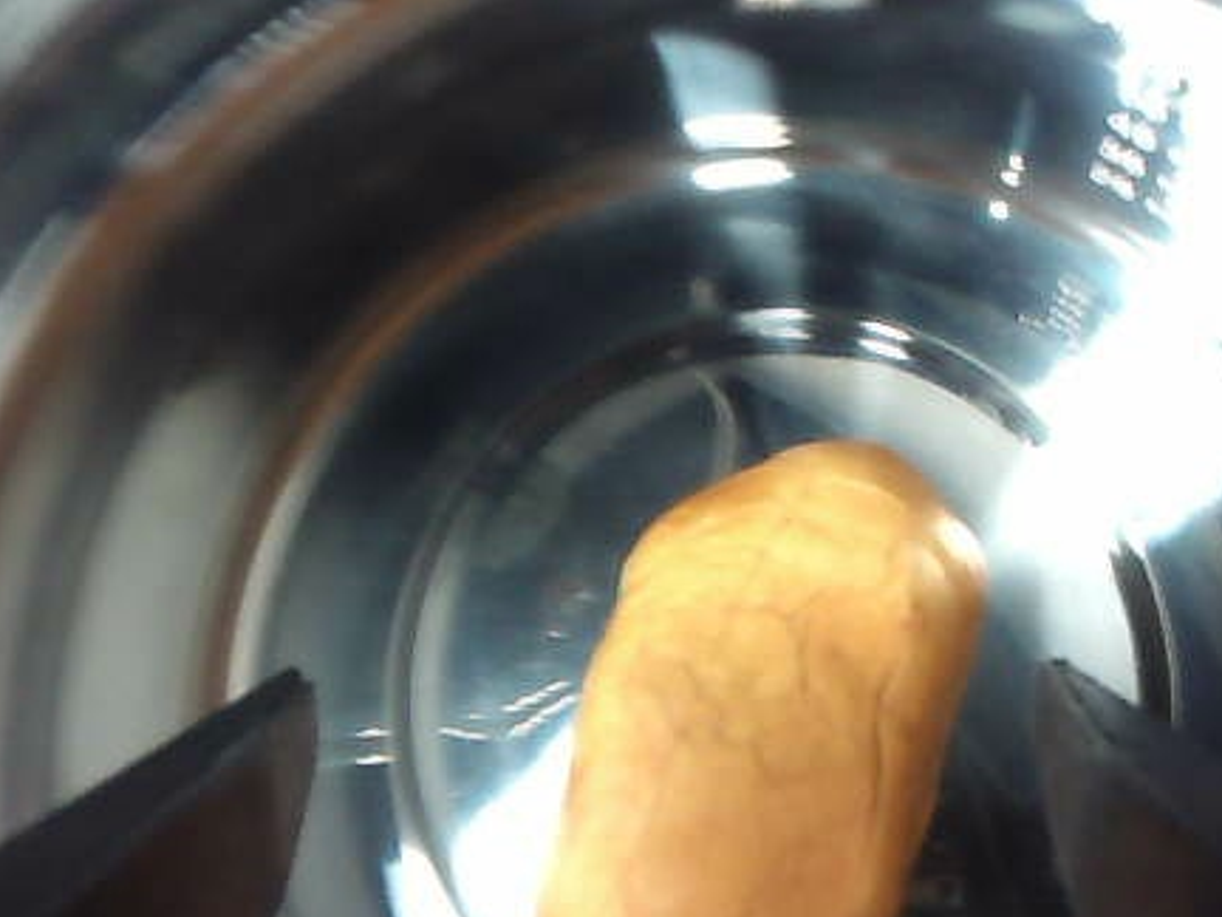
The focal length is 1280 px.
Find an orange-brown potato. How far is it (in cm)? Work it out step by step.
Pixel: (765, 759)
Edges: (576, 715), (933, 804)
Size in pixels = √((933 - 576)² + (804 - 715)²) = 368 px
Physical size ≈ 4.8 cm
Distance = focal length · physical size / size in pixels = 1280 · 4.8 / 368 = 16.7 cm
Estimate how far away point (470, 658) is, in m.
0.24
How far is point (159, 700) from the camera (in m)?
0.21
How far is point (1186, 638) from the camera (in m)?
0.22
